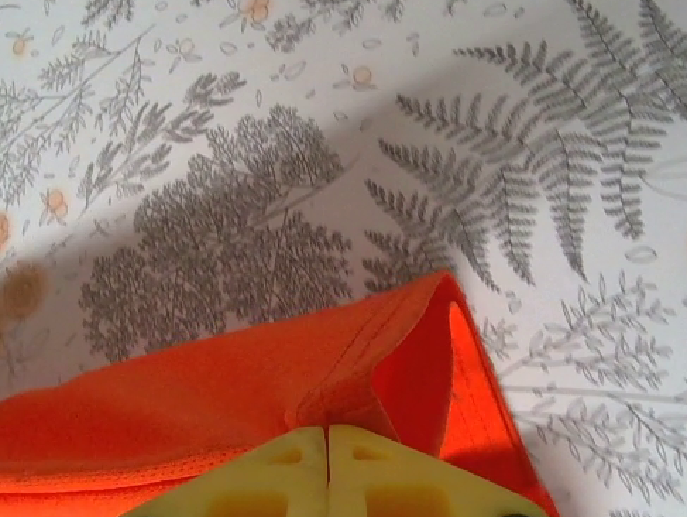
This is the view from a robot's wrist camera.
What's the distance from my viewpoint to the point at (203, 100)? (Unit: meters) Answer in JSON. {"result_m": 0.260}
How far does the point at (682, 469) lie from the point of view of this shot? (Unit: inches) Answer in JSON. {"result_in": 7.4}
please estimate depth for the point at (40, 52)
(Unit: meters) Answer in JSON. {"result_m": 0.297}
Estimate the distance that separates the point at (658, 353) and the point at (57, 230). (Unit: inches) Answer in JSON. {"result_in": 10.9}
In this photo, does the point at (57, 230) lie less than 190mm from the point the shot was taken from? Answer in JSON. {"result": false}
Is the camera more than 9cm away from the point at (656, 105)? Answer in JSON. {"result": true}
